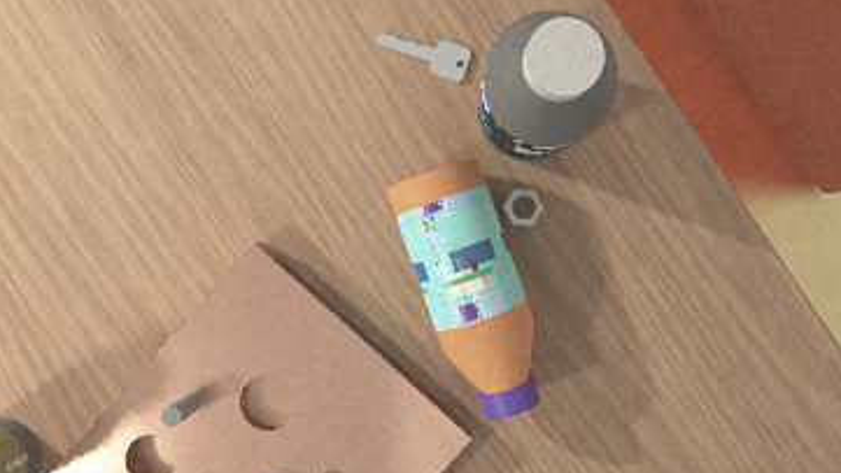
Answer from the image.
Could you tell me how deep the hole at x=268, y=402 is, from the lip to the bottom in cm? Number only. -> 1.2
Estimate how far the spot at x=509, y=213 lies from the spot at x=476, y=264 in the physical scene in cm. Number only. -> 5.0
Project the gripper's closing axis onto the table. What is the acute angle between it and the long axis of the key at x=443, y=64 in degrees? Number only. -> 20
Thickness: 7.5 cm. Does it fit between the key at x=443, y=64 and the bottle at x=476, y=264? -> no
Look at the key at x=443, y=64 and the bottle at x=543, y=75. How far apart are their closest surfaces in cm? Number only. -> 1.2
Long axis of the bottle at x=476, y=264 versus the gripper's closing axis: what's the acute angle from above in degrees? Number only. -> 72
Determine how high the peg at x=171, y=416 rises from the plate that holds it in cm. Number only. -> 2.7
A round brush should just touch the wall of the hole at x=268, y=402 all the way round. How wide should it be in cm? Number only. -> 3.1
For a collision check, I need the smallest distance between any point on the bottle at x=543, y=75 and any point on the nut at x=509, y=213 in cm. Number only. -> 1.6
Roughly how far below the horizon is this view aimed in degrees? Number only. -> 87
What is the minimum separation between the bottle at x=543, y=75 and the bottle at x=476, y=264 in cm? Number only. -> 1.3
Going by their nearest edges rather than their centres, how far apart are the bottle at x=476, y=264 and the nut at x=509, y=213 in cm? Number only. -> 0.9
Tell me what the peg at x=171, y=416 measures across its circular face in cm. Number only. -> 1.0
